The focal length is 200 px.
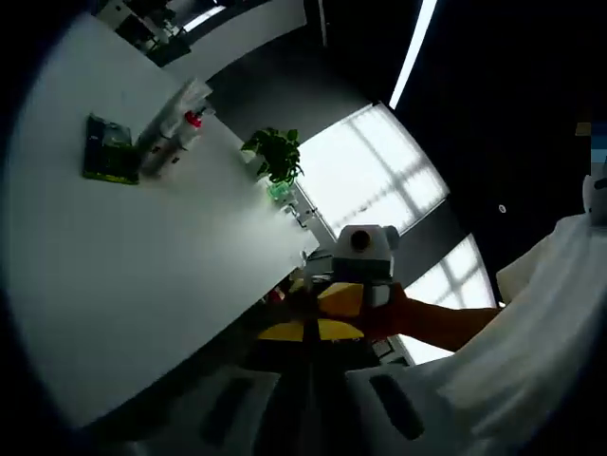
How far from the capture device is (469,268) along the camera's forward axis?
2.262 metres

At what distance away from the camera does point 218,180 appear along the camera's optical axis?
59.6 centimetres

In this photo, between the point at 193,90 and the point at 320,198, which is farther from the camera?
the point at 320,198

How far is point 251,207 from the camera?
0.761 m

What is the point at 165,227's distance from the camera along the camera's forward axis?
264 millimetres

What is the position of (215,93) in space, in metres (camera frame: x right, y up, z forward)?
(-1.587, 2.344, 2.649)

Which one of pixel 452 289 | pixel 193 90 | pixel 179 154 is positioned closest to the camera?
pixel 193 90

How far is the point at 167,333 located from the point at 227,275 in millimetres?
193

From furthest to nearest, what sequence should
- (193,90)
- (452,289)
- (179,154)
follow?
1. (452,289)
2. (179,154)
3. (193,90)

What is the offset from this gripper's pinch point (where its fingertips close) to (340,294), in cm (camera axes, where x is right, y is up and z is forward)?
(2.8, 0.2, 1.7)

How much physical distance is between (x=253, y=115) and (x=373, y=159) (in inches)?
73.86

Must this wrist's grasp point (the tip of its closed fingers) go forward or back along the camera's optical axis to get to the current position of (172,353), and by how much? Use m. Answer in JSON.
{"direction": "forward", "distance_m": 0.026}

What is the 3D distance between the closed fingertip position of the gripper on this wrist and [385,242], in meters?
0.150

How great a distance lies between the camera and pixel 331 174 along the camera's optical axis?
2581 mm

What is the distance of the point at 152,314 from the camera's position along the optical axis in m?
0.160

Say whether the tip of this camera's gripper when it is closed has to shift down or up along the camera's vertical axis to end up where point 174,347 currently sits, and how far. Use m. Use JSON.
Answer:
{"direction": "down", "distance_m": 0.084}

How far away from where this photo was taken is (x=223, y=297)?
303mm

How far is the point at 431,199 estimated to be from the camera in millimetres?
2391

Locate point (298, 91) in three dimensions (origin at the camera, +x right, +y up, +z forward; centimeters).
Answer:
(-12.9, 208.6, 255.5)

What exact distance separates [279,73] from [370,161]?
2.114 metres

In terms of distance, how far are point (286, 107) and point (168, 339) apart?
307.9 cm

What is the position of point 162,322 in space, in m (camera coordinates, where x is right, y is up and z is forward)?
(-0.166, -0.109, 0.167)

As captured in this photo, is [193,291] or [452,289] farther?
[452,289]

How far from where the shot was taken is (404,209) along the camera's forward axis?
2.448 m

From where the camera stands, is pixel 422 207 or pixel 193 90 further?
pixel 422 207

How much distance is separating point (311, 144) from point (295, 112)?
0.575 meters

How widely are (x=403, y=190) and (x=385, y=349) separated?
2.132m
